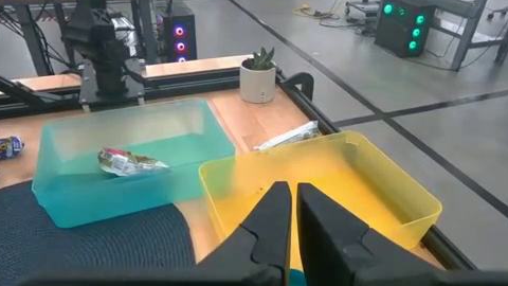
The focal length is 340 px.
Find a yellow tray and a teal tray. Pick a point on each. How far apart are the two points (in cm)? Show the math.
Yellow tray: pixel (337, 162), depth ≈ 54.5 cm
Teal tray: pixel (169, 130), depth ≈ 62.0 cm
Difference across the image ≈ 29.1 cm
Depth difference = 62.0 − 54.5 = 7.5 cm
Straight-line distance = √(difference across the image² + depth difference²) = √(29.1² + 7.5²) = 30.1 cm
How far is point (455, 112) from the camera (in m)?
2.52
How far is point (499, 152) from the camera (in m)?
2.12
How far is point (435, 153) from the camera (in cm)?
208.0
